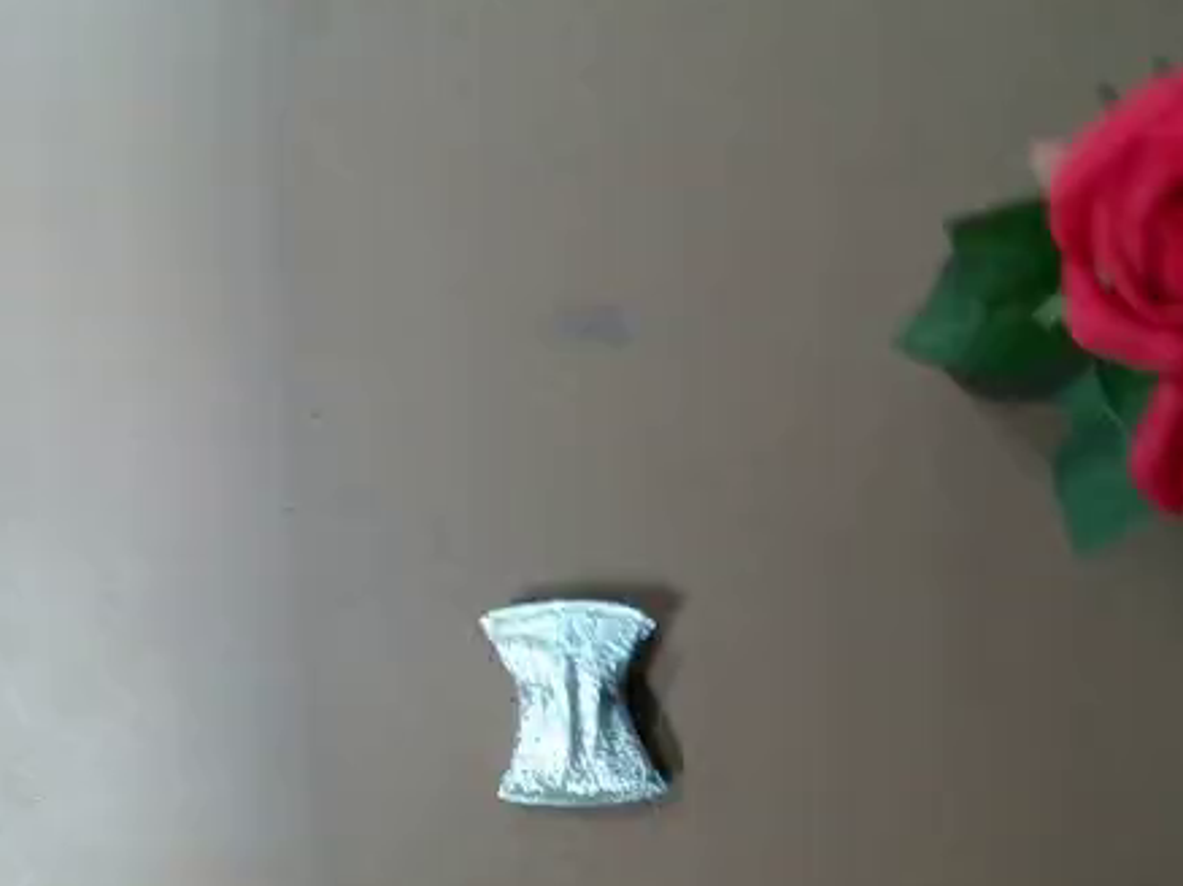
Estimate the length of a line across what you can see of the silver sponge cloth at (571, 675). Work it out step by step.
True span ≈ 12.0 cm
Endpoints: (565, 601), (582, 806)
Span in pixels = √((582 - 565)² + (806 - 601)²) = 206 px
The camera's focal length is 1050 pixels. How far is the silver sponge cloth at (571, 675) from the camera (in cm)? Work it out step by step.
Distance = focal length × true span / span in pixels = 1050 × 12.0 / 206 = 61.2 cm
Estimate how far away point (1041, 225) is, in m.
0.280
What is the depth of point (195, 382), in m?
0.578
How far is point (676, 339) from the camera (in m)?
0.564
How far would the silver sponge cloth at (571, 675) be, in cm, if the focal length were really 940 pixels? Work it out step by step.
Distance = focal length × true span / span in pixels = 940 × 12.0 / 206 = 54.8 cm
